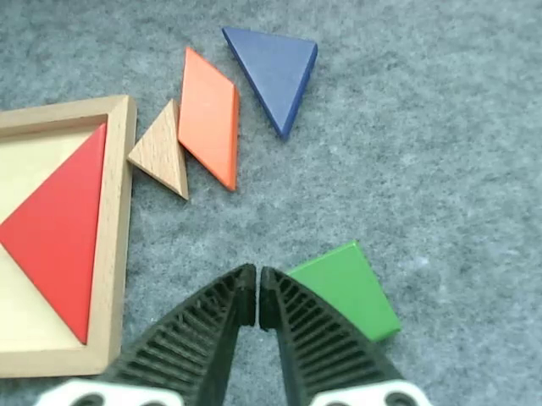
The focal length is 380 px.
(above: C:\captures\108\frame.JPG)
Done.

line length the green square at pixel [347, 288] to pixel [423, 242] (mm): 36
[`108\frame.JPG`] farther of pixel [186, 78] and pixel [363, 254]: pixel [186, 78]
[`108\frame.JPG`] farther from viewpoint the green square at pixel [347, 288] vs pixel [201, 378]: green square at pixel [347, 288]
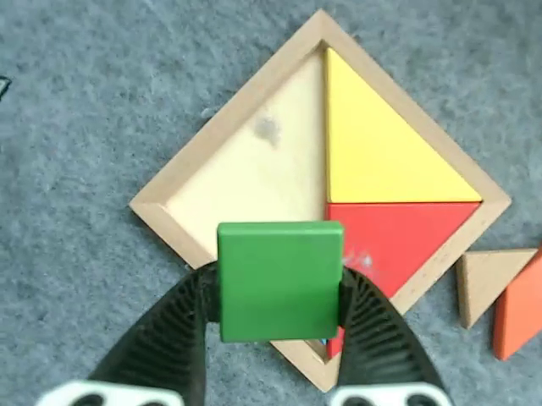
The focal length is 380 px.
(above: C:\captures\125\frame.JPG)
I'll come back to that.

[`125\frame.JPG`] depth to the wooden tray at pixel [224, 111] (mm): 165
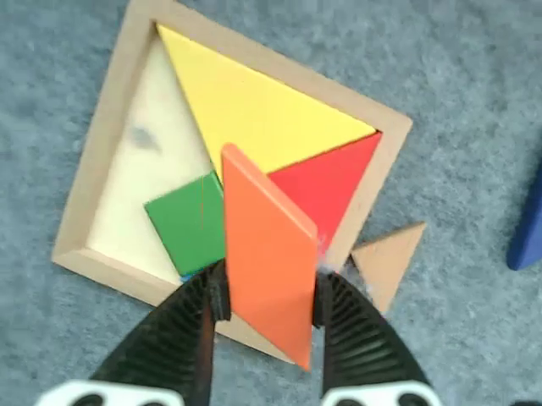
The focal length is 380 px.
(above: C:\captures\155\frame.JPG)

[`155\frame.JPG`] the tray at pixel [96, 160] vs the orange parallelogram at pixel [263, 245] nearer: orange parallelogram
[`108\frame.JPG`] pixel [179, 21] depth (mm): 199
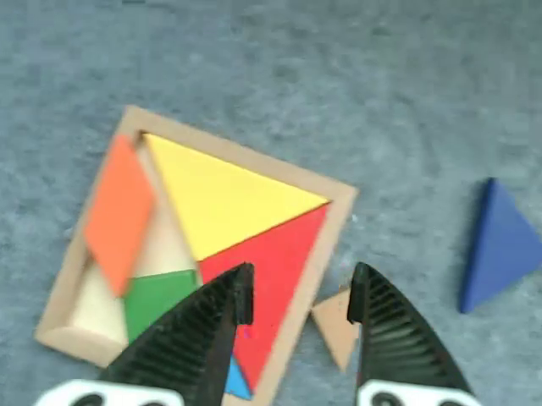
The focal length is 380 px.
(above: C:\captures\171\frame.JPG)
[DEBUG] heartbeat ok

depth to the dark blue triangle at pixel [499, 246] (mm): 178
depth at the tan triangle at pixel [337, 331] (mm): 183
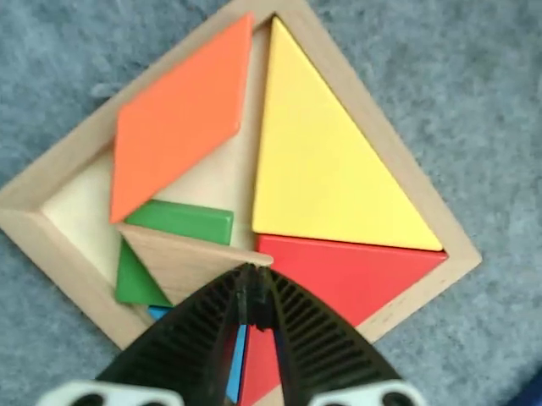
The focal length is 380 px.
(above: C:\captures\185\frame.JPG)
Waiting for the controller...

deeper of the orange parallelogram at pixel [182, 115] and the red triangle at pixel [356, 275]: red triangle
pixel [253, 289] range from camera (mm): 112
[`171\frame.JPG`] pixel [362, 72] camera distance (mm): 194
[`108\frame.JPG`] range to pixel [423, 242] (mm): 147
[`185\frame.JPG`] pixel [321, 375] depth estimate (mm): 80
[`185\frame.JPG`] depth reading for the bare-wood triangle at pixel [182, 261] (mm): 120
